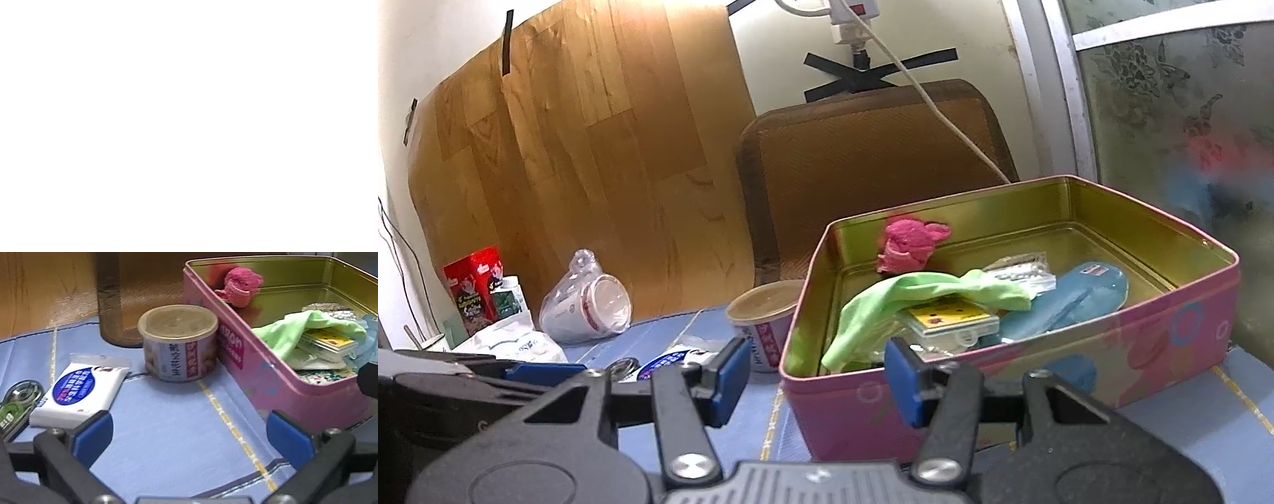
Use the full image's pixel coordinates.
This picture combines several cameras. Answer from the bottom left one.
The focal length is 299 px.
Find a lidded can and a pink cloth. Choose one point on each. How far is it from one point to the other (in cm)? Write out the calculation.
Lidded can: at (177, 343), depth: about 28.5 cm
Pink cloth: at (240, 285), depth: about 42.0 cm
Gap in the image plane: about 11.9 cm
Depth gap = 42.0 - 28.5 = 13.5 cm
Straight-line distance = sqrt(gap in the image plane^2 + depth gap^2) = sqrt(11.9^2 + 13.5^2) = 18.0 cm
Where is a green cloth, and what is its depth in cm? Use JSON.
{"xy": [298, 331], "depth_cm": 27.3}
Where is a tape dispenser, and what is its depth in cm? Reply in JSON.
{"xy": [17, 405], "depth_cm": 25.2}
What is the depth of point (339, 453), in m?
0.081
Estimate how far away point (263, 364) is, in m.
0.244
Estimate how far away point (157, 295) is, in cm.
49.3
